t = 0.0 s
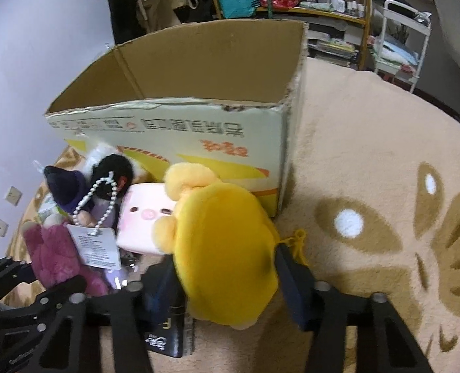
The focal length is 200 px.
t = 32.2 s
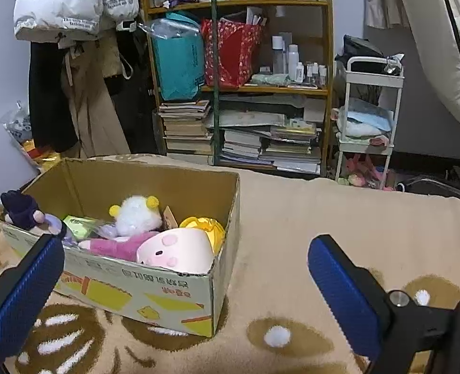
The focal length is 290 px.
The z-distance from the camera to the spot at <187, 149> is 119.9 centimetres.
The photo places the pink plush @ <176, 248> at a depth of 24.6 centimetres.
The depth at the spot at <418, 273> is 31.3 centimetres.
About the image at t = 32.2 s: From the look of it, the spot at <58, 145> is 101.4 centimetres from the camera.
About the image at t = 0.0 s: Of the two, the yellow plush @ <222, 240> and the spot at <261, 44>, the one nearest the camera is the yellow plush @ <222, 240>.
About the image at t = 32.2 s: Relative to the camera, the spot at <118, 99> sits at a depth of 111.2 centimetres.
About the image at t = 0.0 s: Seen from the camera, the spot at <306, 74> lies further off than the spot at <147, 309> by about 21.0 centimetres.
